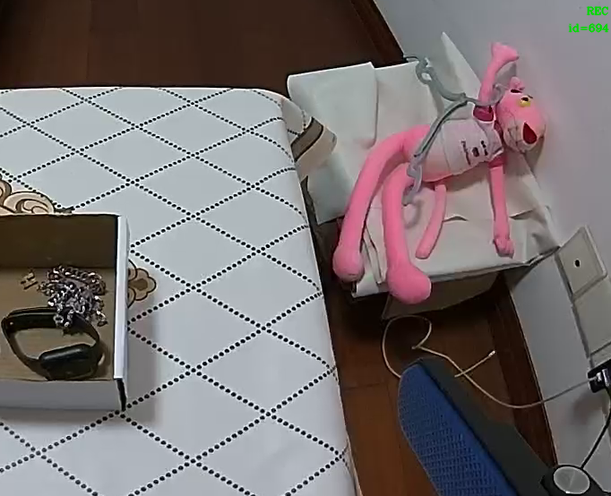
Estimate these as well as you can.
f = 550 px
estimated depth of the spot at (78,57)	114.6cm
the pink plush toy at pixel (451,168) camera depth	86.4cm
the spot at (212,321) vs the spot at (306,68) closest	the spot at (212,321)
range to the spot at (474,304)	101.5cm
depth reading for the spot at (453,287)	89.2cm
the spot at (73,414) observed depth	35.0cm
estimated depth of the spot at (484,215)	87.5cm
